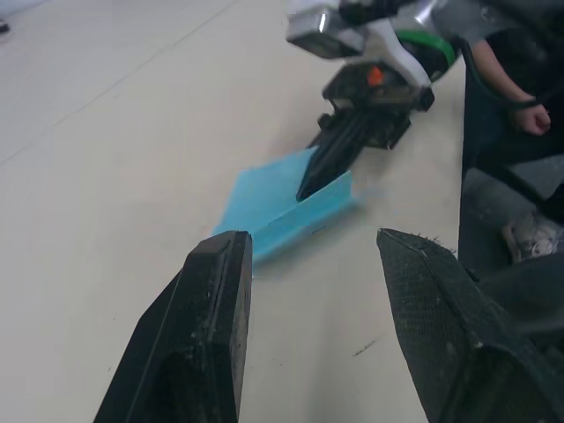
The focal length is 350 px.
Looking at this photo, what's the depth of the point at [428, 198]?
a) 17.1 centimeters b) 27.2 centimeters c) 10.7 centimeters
b
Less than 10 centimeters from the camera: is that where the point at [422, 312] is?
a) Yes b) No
a
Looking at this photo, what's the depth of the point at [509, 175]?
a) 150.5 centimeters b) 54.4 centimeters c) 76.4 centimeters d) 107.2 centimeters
d
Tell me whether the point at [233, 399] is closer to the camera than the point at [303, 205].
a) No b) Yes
b
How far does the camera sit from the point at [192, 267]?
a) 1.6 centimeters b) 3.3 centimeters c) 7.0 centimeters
c
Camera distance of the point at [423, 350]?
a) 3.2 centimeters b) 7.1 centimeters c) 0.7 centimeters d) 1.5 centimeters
b
